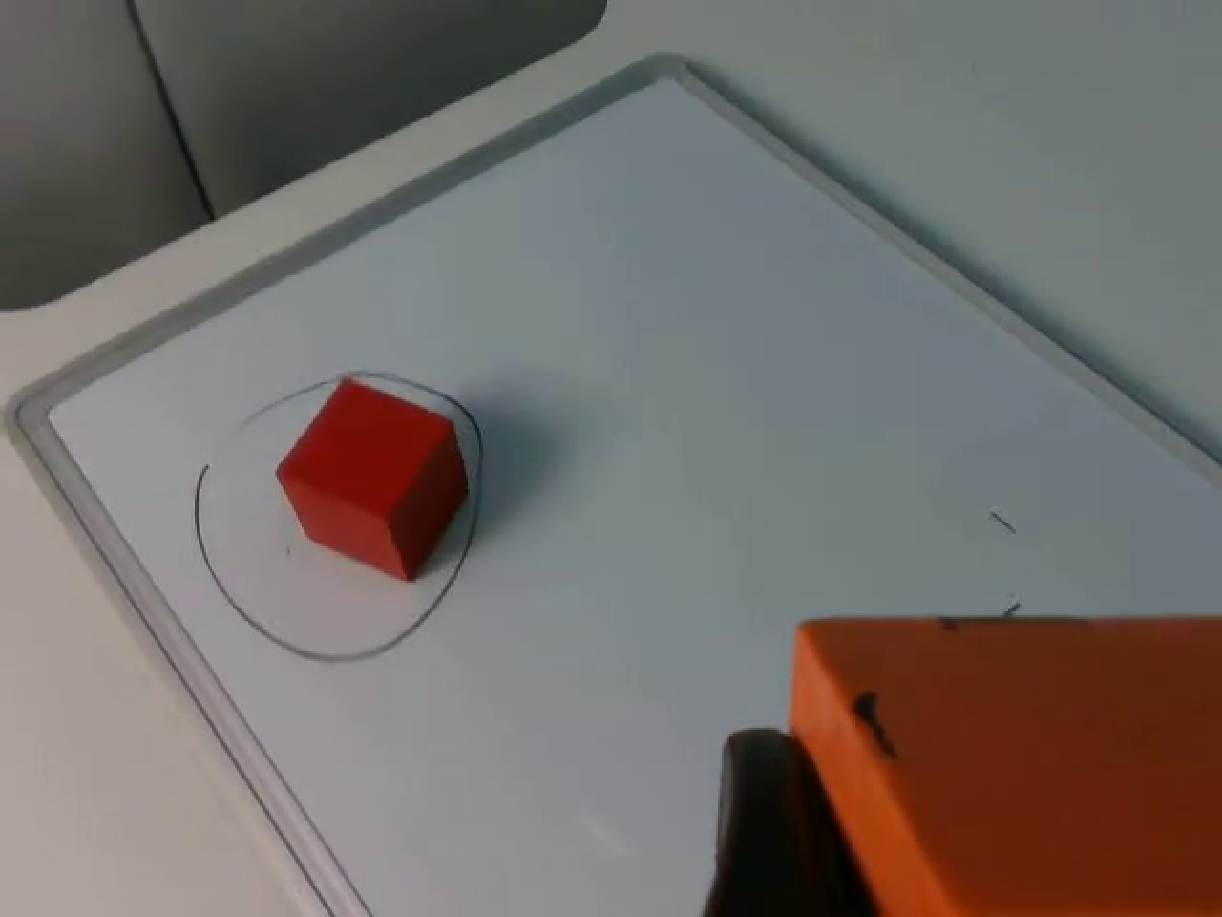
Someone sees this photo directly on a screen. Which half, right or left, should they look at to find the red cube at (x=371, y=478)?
Left.
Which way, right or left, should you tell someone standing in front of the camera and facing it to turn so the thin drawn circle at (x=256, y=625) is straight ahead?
Right.
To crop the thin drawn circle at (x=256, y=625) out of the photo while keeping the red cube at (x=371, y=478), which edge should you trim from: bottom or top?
Bottom.
